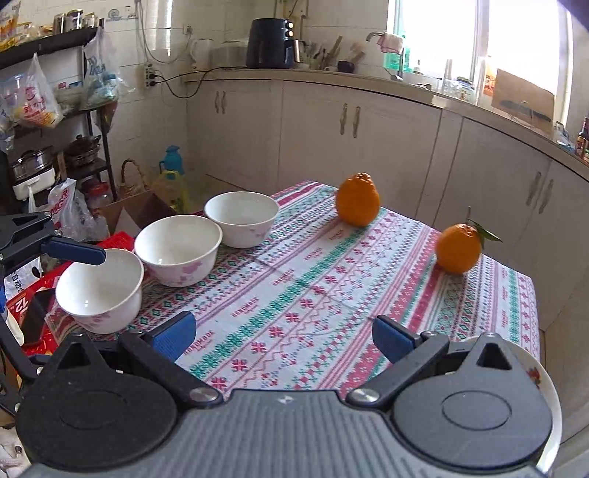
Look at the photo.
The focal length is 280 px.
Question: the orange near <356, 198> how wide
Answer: 3.1 inches

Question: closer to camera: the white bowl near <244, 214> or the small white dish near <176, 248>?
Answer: the small white dish

